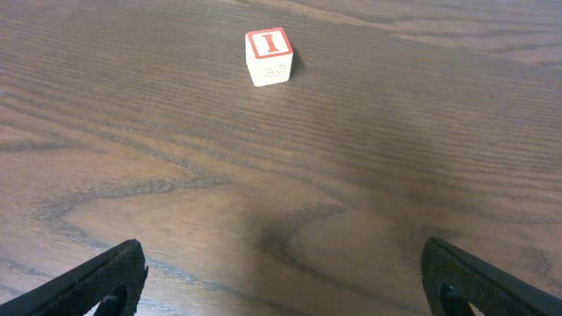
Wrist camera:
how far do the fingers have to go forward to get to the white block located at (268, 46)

About 154 mm.

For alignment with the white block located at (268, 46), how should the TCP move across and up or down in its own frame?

Left by 8 mm, then up by 57 mm.

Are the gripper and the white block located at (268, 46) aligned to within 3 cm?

No

